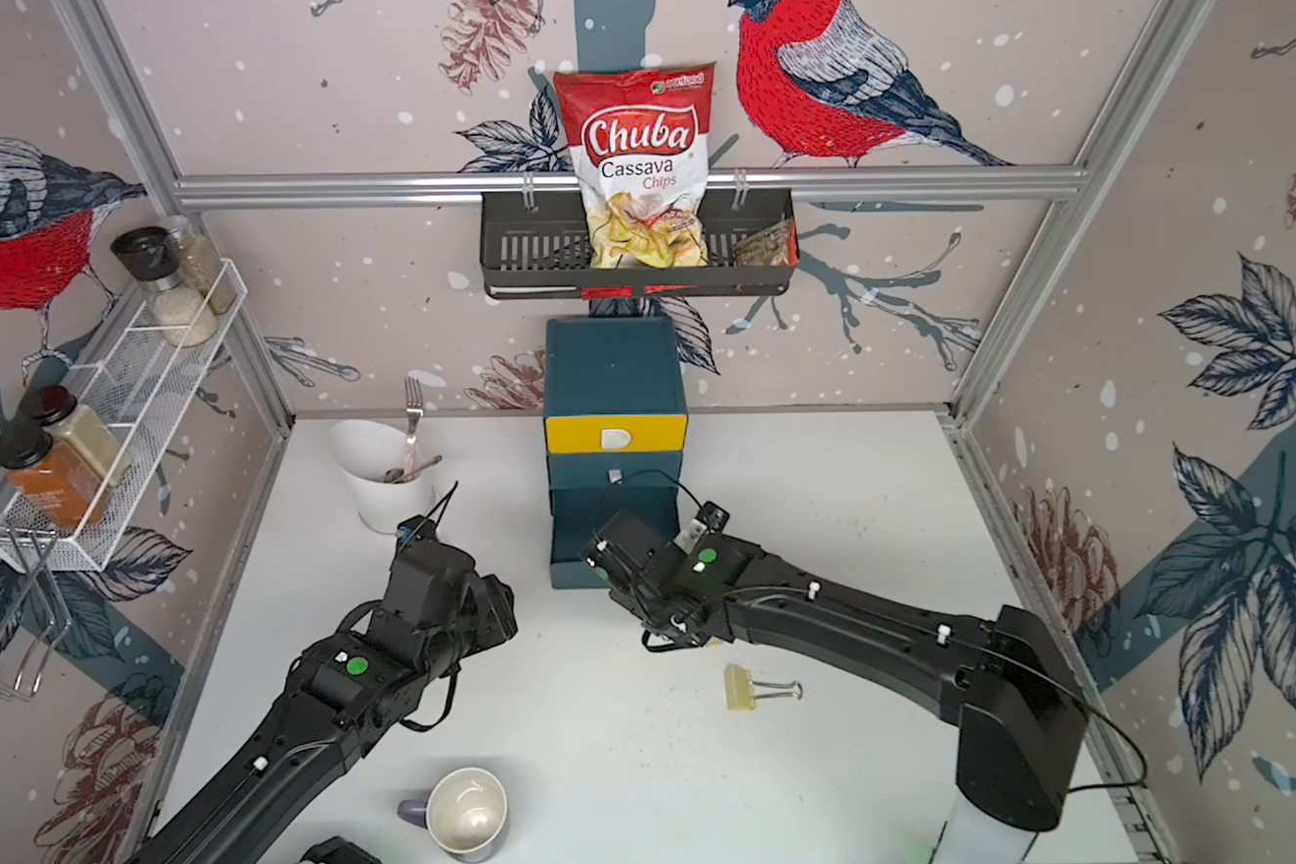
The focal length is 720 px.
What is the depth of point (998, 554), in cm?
104.6
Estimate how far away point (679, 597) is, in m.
0.59
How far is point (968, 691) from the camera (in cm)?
45.7
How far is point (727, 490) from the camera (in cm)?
113.4
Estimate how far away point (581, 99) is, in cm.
80.7
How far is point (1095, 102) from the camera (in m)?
0.89
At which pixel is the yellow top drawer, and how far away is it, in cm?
(620, 433), 93.7 cm
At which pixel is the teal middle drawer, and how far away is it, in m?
(652, 468), 1.007 m
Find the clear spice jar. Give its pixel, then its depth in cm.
(202, 268), 86.6 cm
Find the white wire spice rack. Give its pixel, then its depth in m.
(145, 378), 0.842 m
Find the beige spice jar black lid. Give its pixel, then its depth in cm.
(81, 427), 67.7 cm
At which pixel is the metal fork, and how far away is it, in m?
(413, 392), 1.043 m
